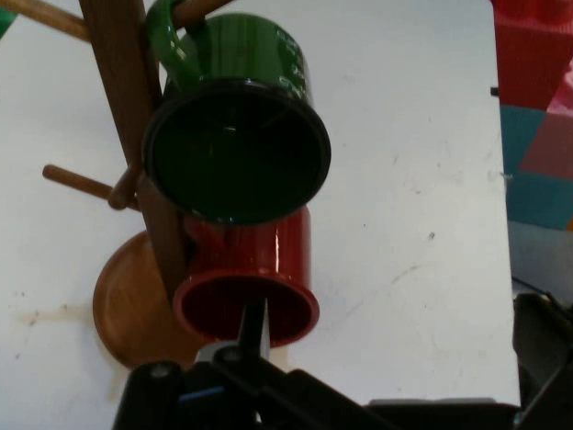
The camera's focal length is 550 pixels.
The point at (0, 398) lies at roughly 43 cm from the camera.
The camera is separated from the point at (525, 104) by 96 cm.
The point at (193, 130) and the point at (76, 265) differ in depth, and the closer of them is the point at (193, 130).
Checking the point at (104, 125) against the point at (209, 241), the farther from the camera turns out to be the point at (104, 125).
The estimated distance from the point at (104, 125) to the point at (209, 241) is 31 cm.
